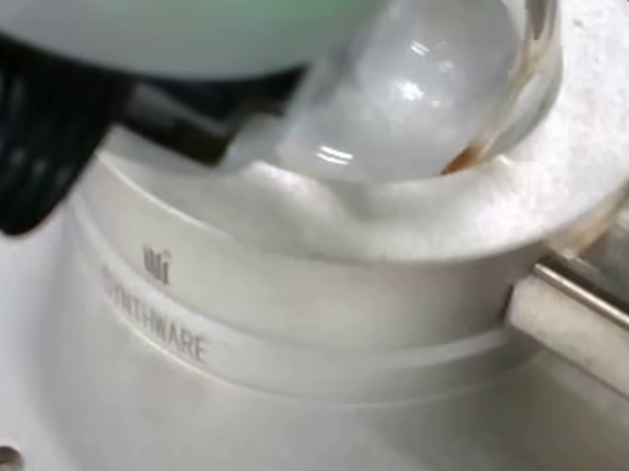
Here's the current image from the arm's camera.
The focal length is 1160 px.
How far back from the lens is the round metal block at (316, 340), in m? About 0.140 meters from the camera.
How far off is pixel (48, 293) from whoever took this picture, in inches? Roughly 6.1 inches.
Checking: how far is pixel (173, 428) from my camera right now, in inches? Its depth is about 5.6 inches.
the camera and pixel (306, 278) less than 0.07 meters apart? No.
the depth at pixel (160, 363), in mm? Pixel (160, 363) sits about 149 millimeters away.
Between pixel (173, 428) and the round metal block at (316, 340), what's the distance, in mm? My estimate is 21 millimeters.
